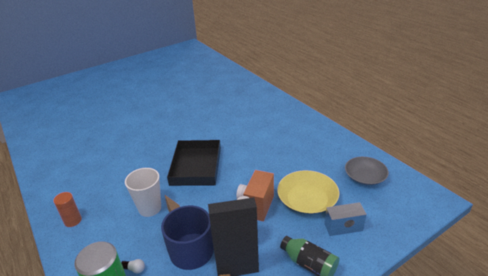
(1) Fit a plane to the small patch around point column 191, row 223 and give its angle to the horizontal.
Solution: around 88°
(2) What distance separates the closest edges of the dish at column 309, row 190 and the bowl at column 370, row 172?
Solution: around 48 mm
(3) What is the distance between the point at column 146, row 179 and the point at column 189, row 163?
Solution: around 171 mm
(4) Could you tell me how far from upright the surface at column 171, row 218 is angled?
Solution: around 1°
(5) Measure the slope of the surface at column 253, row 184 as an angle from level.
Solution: around 0°
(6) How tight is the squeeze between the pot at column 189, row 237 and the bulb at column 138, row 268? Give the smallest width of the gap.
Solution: around 51 mm
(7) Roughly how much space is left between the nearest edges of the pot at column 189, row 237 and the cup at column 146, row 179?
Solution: around 86 mm
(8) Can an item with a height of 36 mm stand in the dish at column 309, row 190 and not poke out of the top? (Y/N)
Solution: N
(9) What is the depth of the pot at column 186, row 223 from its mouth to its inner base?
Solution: around 83 mm
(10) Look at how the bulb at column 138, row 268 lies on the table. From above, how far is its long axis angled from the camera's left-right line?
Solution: around 8°
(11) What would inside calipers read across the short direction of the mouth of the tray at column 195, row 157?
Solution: around 121 mm
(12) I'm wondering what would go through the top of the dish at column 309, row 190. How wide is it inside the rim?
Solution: around 142 mm
